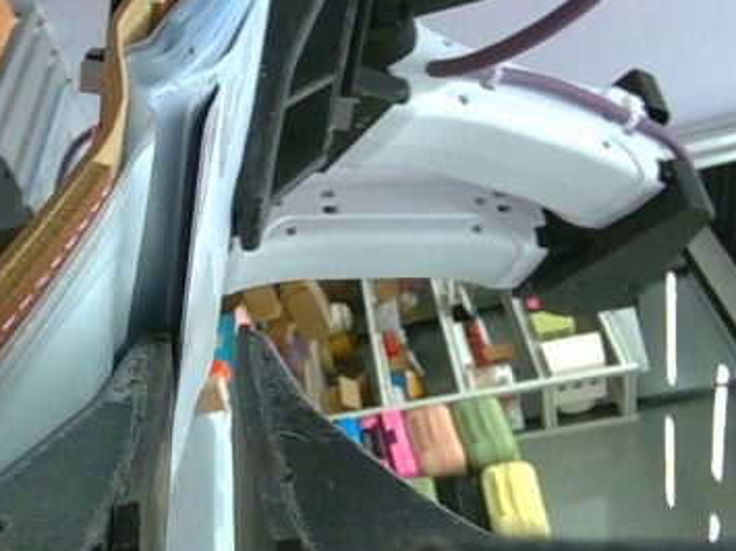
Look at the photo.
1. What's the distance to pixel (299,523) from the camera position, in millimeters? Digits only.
73
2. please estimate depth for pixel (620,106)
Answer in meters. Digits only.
0.478
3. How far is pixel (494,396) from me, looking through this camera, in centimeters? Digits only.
465.8
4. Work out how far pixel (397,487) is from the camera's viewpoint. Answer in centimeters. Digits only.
8.5
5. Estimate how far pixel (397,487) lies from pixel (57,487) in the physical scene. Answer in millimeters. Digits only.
31
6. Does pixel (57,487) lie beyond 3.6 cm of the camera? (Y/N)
Y
